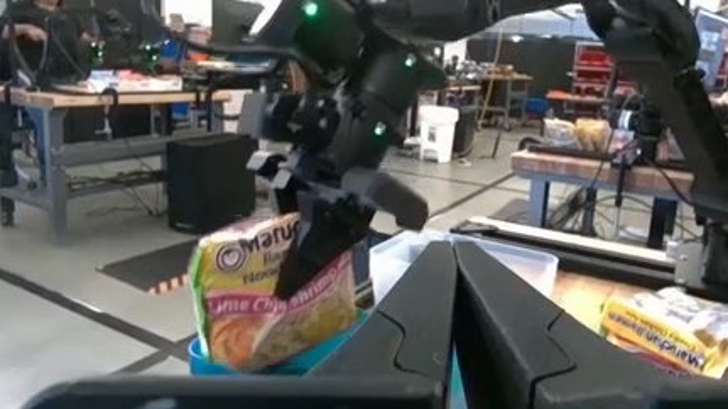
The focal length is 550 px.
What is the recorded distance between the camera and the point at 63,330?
2.373 metres

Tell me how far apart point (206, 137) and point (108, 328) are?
1721mm

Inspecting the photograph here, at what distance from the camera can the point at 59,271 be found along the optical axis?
296.7 centimetres

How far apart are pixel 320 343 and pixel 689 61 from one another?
435mm

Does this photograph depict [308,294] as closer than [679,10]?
Yes

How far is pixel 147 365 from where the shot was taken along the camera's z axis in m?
2.129

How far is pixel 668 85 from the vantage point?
52.8 cm

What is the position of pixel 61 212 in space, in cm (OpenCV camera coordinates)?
(-182.8, 3.9, 346.6)

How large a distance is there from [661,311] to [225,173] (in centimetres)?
352.6

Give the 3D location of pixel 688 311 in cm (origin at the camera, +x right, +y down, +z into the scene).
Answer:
(29.2, 9.7, 47.4)

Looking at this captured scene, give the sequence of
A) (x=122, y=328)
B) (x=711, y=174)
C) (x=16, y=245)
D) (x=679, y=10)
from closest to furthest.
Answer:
(x=679, y=10), (x=711, y=174), (x=122, y=328), (x=16, y=245)

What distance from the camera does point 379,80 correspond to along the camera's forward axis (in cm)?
40.5

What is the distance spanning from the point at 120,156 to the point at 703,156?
11.946 ft

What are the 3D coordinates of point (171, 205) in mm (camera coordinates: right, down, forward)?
(-1265, -1, 3730)

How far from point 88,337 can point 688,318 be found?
7.784ft

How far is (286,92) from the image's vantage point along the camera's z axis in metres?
0.374

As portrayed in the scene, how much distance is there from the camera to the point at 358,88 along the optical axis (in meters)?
0.406

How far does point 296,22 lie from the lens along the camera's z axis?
38.6 cm

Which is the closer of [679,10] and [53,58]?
[679,10]

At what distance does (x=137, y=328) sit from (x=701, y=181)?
2.302 meters

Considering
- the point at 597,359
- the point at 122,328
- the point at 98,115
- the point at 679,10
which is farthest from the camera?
the point at 98,115

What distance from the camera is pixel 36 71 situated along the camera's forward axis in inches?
135.39
